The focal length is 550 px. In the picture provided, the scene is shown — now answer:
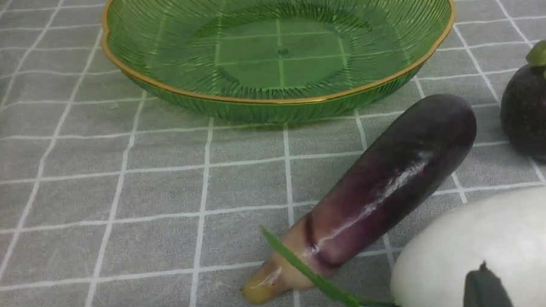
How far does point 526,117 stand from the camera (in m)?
0.297

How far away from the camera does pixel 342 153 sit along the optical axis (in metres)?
0.335

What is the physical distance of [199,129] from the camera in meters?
0.367

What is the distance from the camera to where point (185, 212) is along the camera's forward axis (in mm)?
309

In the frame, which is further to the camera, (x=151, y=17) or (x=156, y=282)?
(x=151, y=17)

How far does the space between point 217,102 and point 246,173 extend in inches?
1.81

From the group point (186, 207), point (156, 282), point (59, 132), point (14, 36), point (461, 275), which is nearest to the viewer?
point (461, 275)

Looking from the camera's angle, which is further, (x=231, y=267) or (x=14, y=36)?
(x=14, y=36)

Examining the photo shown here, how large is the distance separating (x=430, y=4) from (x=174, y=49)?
7.72 inches

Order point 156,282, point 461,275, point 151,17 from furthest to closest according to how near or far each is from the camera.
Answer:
point 151,17 → point 156,282 → point 461,275

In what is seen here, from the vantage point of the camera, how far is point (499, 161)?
317mm

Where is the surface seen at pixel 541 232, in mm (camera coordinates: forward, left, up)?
(205, -105, -31)

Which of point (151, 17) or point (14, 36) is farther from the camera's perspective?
point (14, 36)

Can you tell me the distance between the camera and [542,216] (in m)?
0.210

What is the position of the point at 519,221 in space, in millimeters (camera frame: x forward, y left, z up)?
(210, -98, -27)

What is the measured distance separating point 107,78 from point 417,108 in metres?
0.235

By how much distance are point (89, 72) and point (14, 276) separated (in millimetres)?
191

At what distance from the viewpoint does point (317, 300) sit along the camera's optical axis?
0.842ft

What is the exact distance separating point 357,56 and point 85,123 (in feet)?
0.657

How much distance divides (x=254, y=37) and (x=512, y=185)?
242 mm

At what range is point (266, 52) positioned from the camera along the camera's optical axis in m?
0.435

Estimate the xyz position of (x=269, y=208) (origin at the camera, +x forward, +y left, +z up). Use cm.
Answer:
(30.5, 0.2, -3.1)

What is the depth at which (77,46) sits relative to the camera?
465 mm
